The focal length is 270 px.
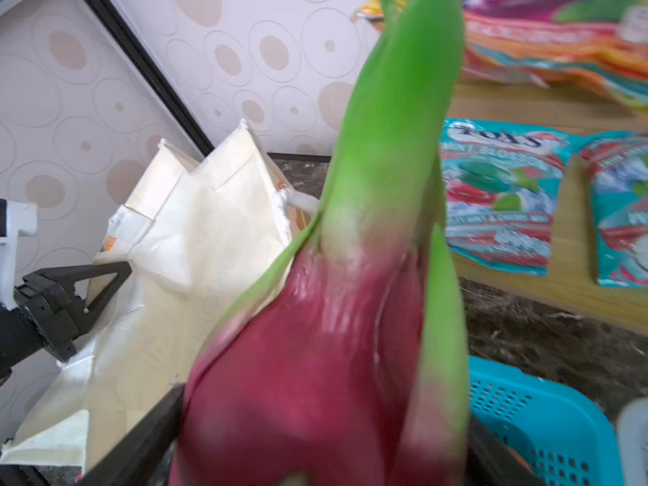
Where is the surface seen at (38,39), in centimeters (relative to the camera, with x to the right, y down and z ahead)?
(-49.7, -33.1, 43.9)

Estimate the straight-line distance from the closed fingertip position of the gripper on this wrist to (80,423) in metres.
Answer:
0.194

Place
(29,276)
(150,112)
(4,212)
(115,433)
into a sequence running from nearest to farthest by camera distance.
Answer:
1. (115,433)
2. (4,212)
3. (29,276)
4. (150,112)

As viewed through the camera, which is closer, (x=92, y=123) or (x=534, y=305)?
(x=534, y=305)

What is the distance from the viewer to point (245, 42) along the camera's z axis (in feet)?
1.626

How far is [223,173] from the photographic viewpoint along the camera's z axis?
0.892 feet

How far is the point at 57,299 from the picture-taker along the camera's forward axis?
23.8 cm

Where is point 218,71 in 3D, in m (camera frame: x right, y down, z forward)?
(-0.228, -0.344, 0.567)

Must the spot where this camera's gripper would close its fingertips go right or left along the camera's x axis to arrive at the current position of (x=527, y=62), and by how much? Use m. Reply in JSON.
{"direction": "right", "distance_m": 0.082}

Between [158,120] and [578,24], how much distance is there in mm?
784

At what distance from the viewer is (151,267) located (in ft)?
1.133

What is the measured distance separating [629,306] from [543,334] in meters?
0.165

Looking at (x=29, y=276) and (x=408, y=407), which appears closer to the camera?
(x=408, y=407)

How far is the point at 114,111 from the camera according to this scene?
0.565m

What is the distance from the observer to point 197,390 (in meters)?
0.073

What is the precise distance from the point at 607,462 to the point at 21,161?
0.840 metres

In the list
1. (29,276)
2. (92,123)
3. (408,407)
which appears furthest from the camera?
(92,123)

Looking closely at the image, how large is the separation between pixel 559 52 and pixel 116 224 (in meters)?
0.371

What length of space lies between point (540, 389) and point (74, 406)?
401 mm

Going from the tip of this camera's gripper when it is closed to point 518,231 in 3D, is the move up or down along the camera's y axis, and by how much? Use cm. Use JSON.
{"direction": "up", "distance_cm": 5.9}

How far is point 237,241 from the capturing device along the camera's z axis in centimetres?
40.1

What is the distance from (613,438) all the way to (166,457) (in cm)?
33.6

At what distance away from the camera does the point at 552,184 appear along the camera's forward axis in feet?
0.873

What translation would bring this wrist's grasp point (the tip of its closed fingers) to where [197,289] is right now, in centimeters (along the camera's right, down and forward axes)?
(-18.5, 1.6, 30.6)

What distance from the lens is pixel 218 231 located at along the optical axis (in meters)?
0.377

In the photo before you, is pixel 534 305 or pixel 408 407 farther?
pixel 534 305

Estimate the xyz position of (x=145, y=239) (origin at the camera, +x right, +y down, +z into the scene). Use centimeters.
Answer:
(-21.9, -0.4, 32.0)
